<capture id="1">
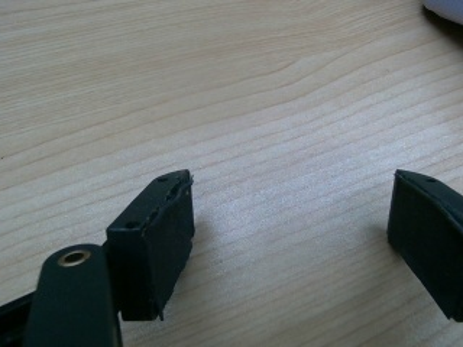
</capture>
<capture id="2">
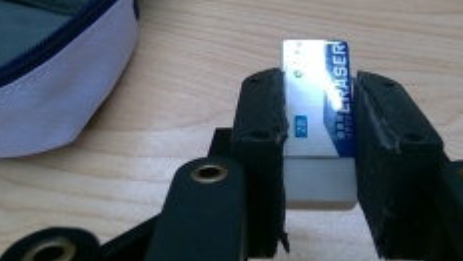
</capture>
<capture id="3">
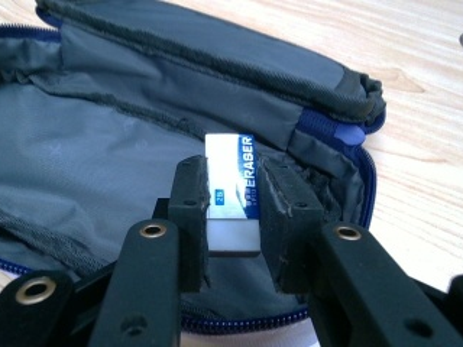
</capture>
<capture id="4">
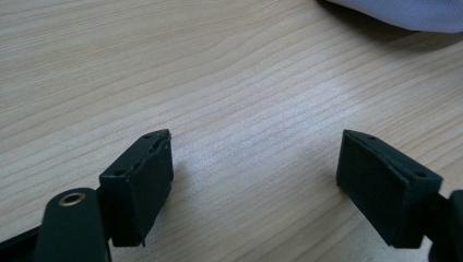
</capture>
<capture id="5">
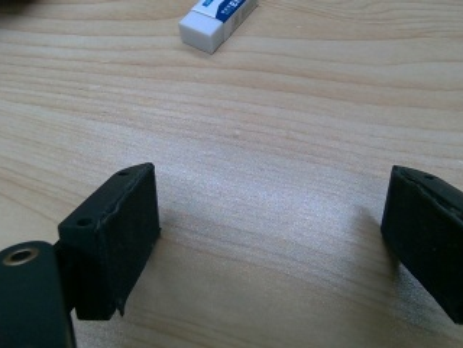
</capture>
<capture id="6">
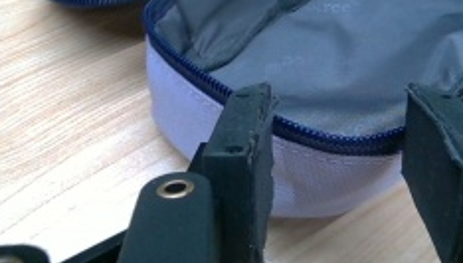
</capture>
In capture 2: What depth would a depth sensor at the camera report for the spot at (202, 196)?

69 mm

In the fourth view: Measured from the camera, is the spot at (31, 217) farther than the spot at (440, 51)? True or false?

false

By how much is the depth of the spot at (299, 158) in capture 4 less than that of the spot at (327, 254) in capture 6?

30 mm

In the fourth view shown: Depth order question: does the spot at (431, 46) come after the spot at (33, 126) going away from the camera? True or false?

true

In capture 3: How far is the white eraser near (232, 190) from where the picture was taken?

99 mm

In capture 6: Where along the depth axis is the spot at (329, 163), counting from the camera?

104 mm

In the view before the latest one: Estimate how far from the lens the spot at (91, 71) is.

137 mm

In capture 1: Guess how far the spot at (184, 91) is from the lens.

141 mm

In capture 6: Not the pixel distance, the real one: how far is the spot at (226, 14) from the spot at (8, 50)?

100 mm

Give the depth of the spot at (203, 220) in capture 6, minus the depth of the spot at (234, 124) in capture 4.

-52 mm

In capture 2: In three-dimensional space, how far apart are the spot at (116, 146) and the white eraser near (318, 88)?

105 mm

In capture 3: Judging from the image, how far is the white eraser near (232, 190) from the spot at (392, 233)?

107 mm

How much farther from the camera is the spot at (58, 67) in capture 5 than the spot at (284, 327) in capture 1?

48 mm

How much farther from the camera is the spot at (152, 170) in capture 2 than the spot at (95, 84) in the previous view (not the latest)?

43 mm

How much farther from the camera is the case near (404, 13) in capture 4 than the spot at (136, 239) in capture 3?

60 mm

